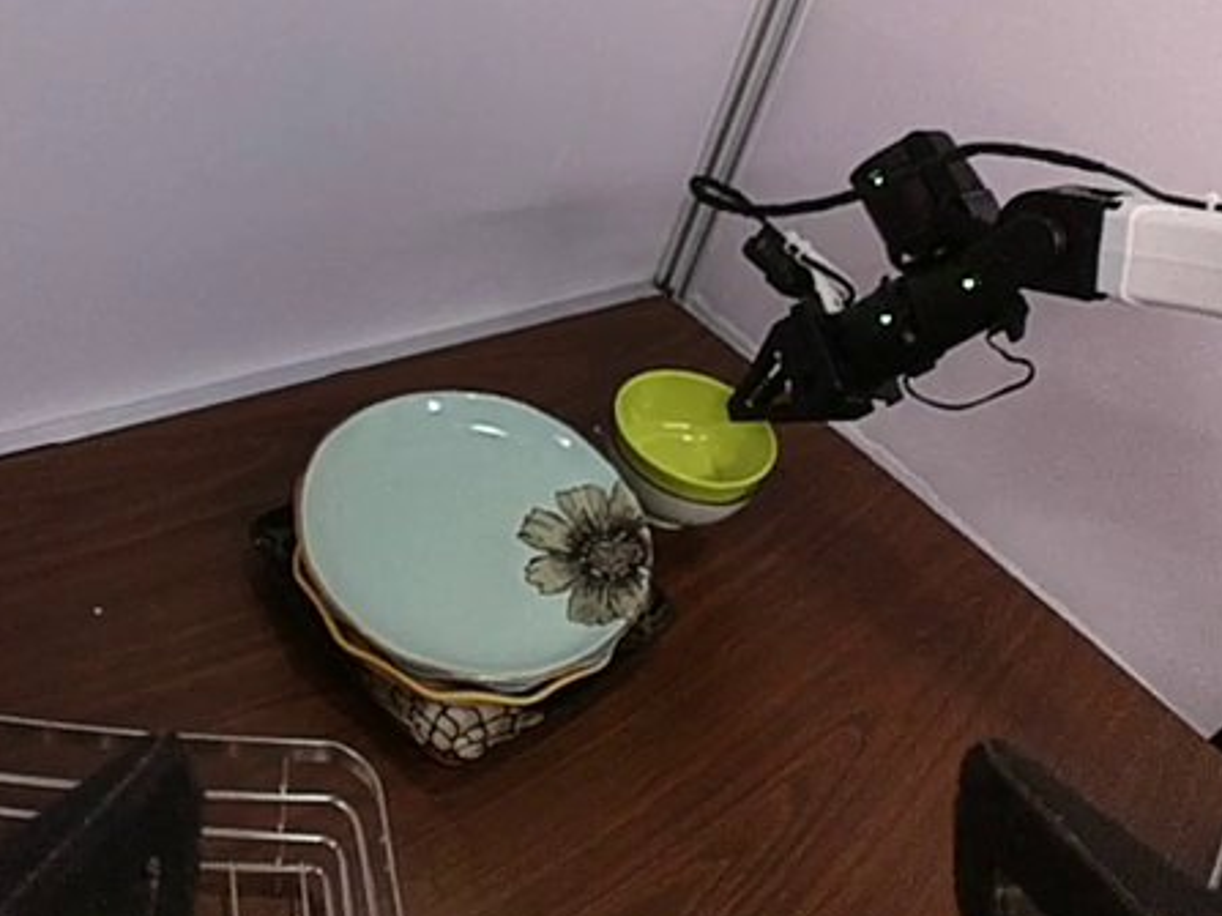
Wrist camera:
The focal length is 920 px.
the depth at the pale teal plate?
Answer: The distance between the lens and the pale teal plate is 49.9cm.
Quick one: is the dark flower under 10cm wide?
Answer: yes
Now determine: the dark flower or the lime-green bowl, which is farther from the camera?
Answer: Checking the dark flower against the lime-green bowl, the farther from the camera turns out to be the lime-green bowl.
